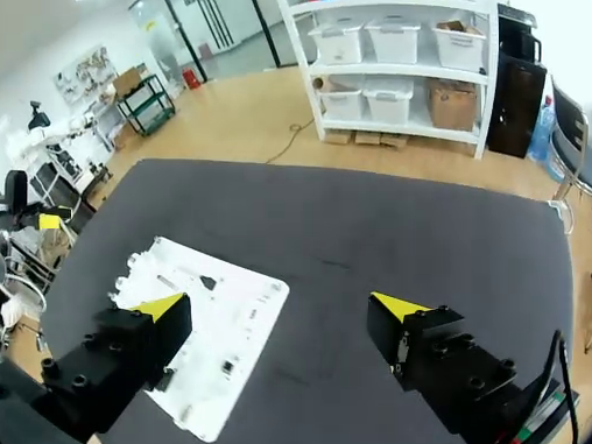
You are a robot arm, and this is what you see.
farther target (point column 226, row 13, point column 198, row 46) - Point column 198, row 46
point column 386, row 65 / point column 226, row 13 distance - 8.1 ft
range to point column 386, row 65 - 3.3 ft
